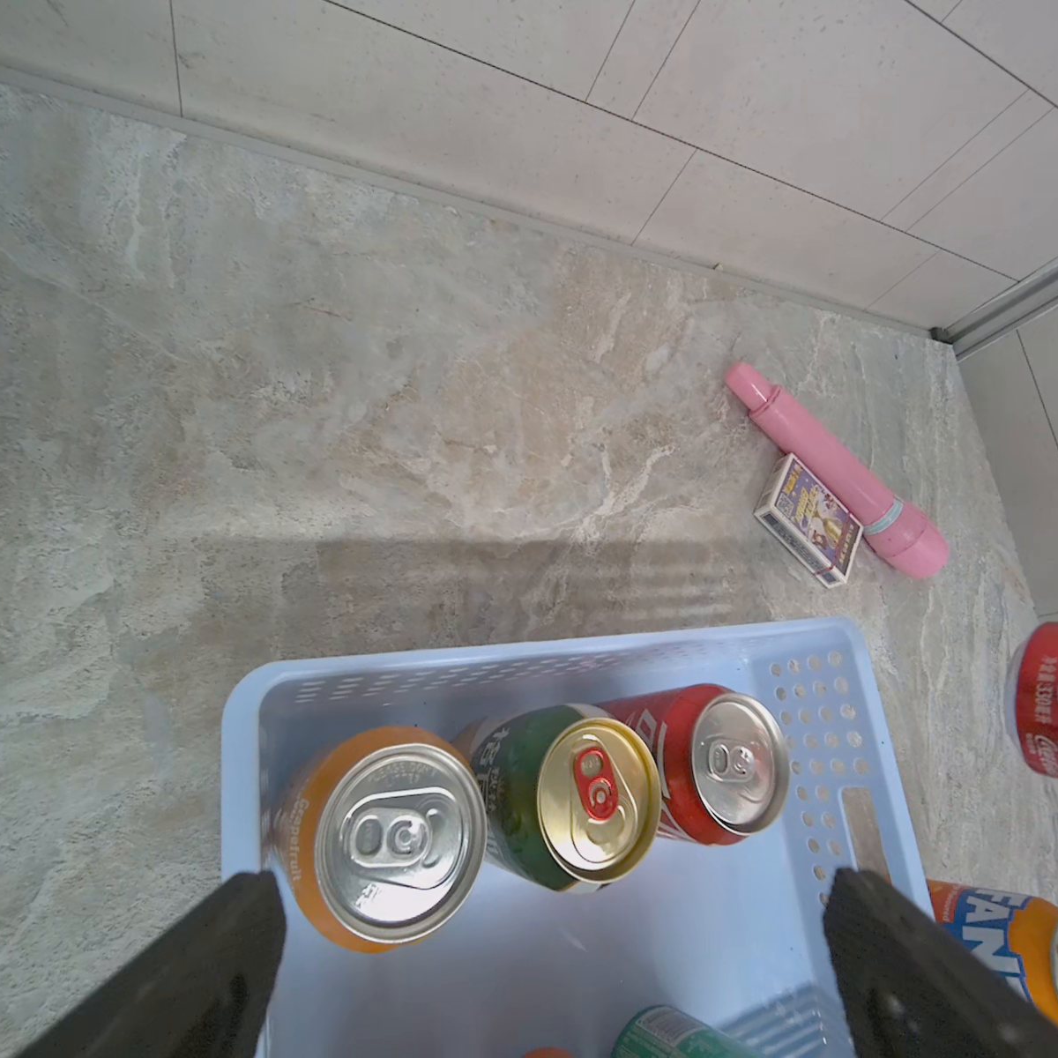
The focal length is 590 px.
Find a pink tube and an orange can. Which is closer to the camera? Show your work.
Pink tube: at (902, 534), depth ≈ 47.0 cm
Orange can: at (379, 831), depth ≈ 17.9 cm
Compare the depths: 17.9 < 47.0
Closer: orange can
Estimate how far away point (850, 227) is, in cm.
51.9
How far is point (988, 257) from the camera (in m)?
0.583
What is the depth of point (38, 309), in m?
0.274
